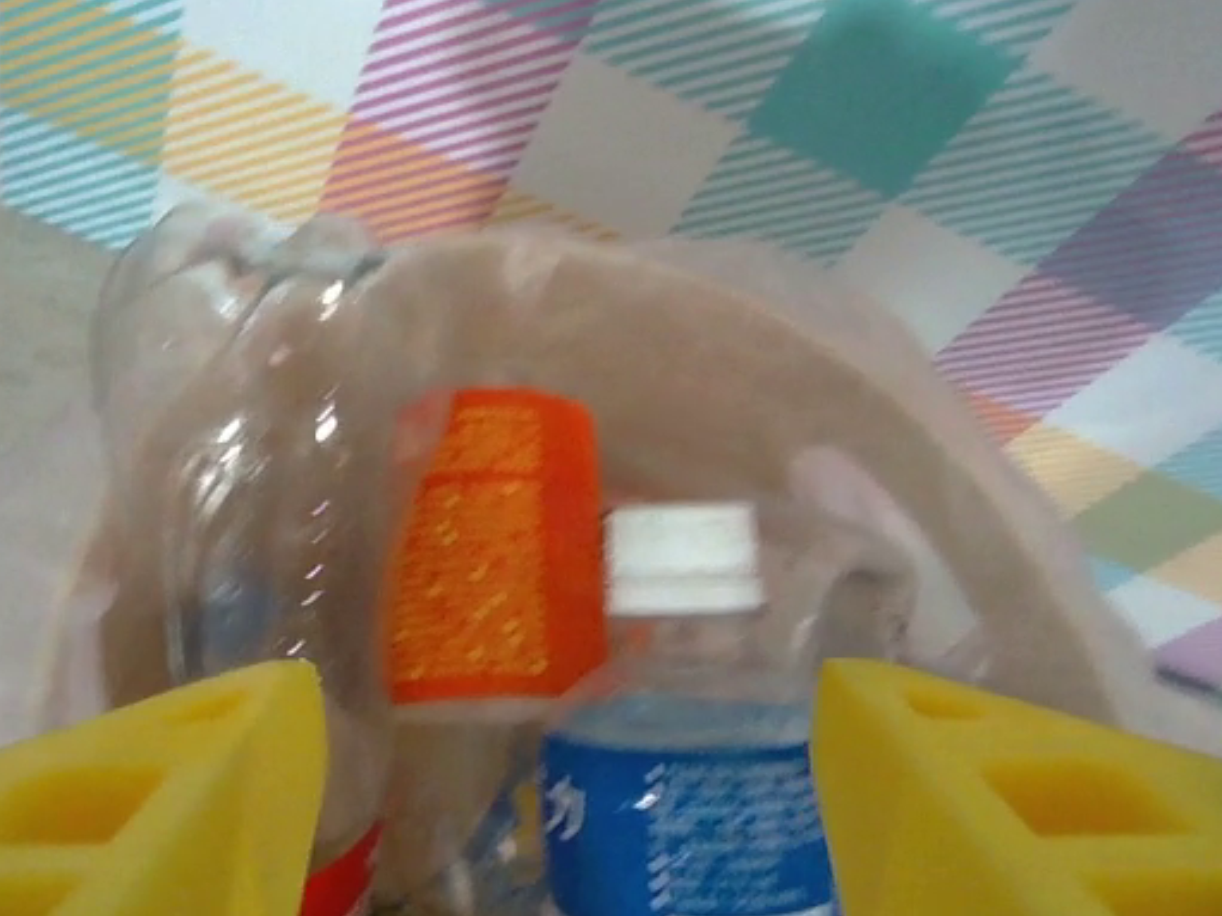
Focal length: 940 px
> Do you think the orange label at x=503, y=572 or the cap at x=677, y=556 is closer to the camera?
The cap.
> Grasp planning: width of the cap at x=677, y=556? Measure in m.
0.021 metres.
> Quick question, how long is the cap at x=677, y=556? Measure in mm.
30 millimetres.
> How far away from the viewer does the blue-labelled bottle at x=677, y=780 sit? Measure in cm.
16.0 centimetres.
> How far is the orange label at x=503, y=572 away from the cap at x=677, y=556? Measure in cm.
5.3 centimetres.
